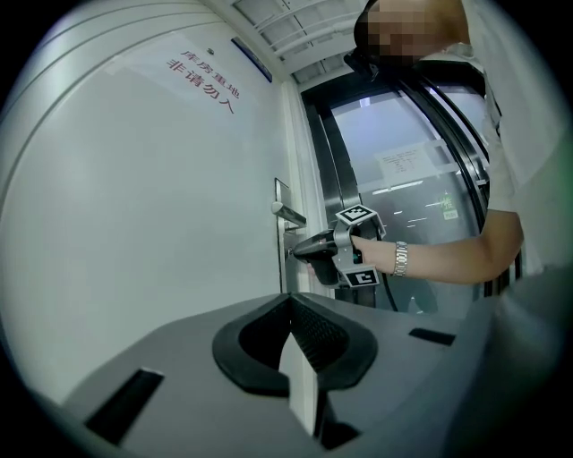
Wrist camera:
- Report the depth difference of the spot at 361,129 with respect to the spot at 290,233. Give it in metres.
- 0.406 m
- how far the spot at 184,125 from the spot at 198,282
Give it in metres.
- 0.231 m
- The spot at 198,282 nearer to the lens than the spot at 205,216? (Y/N)
- Y
